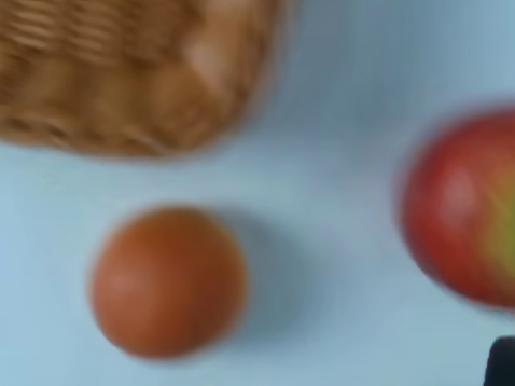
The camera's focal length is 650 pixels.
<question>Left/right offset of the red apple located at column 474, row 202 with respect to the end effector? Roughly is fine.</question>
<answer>Maybe 0.08m right.</answer>
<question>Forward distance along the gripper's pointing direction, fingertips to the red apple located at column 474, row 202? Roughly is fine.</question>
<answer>0.10m in the pointing direction.</answer>
